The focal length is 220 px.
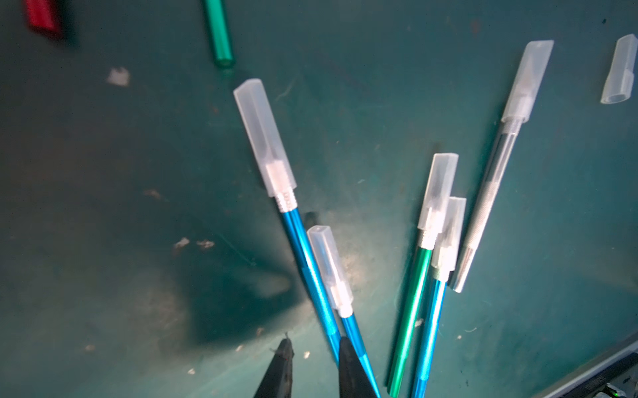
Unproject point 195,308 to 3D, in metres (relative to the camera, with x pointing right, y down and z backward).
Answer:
(-0.053, 0.040, -0.098)

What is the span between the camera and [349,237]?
0.380 feet

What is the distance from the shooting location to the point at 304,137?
9.9cm

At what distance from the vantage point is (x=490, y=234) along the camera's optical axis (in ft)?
0.490

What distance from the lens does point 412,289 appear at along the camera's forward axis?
5.19 inches

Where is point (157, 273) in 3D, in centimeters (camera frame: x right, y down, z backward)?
(-6.5, 2.4, -9.1)

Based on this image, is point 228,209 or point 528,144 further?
point 528,144

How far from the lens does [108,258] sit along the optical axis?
0.085 m

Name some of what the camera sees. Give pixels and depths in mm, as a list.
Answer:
- long blue capped knife [299,247]: 103 mm

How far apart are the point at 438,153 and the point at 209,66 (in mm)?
117

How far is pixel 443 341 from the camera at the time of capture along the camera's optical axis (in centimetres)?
15.5

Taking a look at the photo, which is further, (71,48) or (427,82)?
(427,82)

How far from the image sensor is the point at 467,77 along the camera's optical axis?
0.120 metres

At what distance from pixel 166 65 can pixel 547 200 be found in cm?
24.0

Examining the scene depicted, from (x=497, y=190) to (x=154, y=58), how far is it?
0.190 meters

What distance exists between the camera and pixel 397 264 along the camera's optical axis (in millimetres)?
129

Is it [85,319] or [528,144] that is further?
[528,144]

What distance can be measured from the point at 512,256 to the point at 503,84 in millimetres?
110
